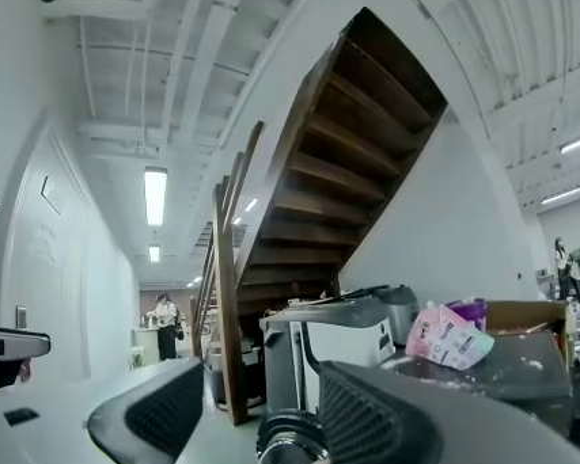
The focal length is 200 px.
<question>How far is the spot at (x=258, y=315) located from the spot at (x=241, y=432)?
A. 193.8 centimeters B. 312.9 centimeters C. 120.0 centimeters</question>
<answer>C. 120.0 centimeters</answer>
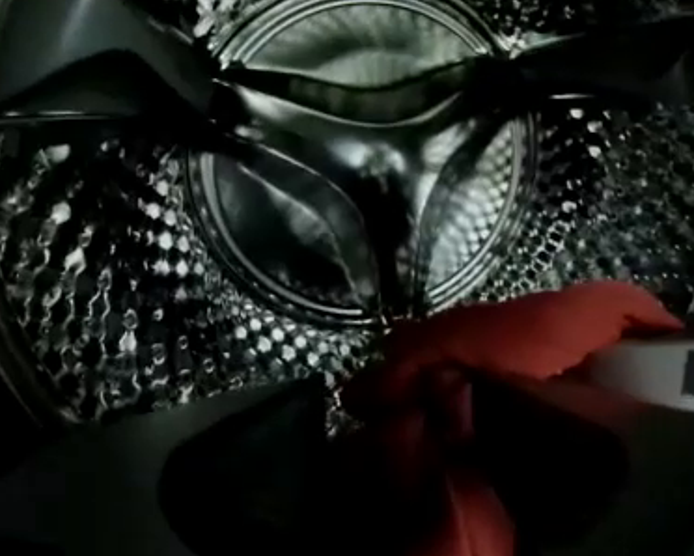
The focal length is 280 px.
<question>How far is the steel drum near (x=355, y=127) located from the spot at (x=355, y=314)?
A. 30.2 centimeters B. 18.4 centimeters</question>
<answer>A. 30.2 centimeters</answer>
